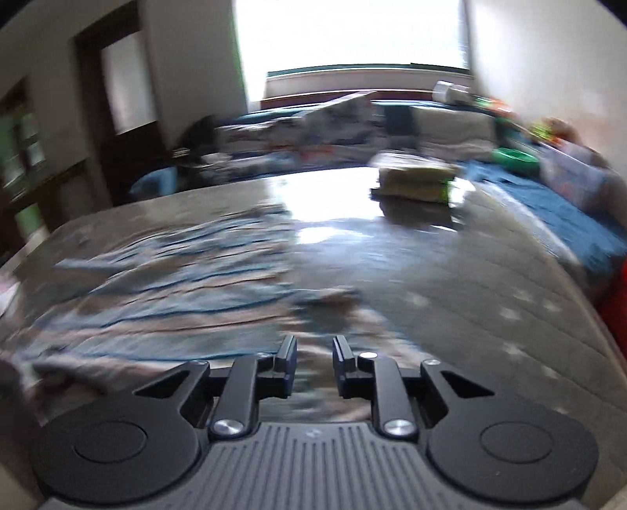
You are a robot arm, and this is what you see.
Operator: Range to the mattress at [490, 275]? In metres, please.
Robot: 0.29 meters.
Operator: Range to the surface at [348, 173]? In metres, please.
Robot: 0.62 meters.
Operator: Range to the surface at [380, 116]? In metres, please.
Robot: 1.79 meters.
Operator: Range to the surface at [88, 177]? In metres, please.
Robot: 2.13 meters.
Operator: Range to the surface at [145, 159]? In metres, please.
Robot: 2.22 meters.
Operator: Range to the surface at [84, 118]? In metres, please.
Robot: 1.80 meters.
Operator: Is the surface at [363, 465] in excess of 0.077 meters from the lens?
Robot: No.
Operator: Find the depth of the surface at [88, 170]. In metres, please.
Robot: 2.09 meters.
